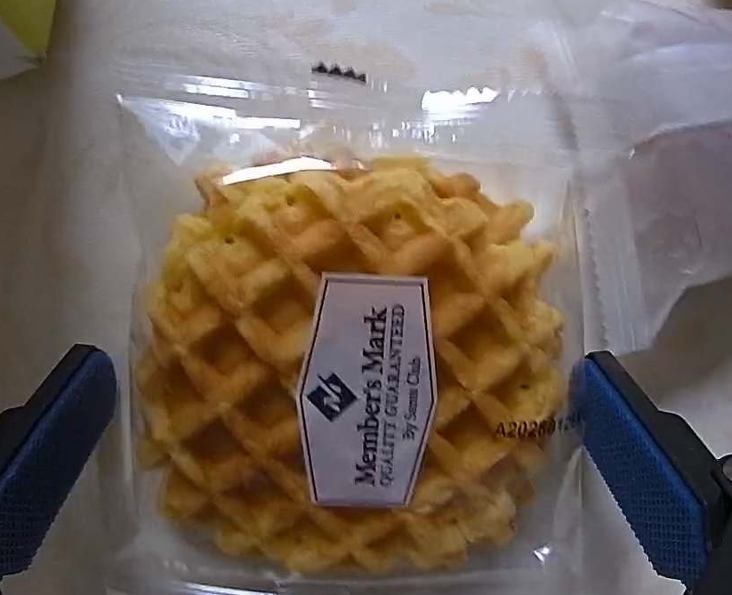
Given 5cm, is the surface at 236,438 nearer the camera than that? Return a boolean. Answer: False
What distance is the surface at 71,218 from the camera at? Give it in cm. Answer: 11.6cm.
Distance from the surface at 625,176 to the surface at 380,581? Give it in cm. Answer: 10.5cm.
